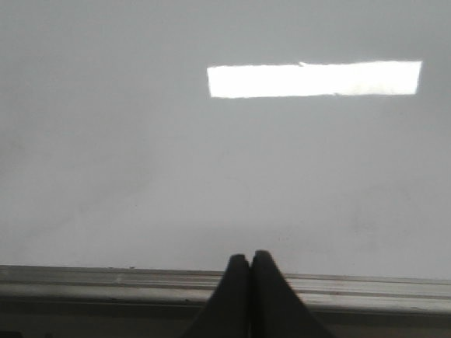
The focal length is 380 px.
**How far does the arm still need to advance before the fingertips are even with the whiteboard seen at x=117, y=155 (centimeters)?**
15

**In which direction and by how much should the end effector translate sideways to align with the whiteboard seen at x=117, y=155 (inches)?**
left: 4

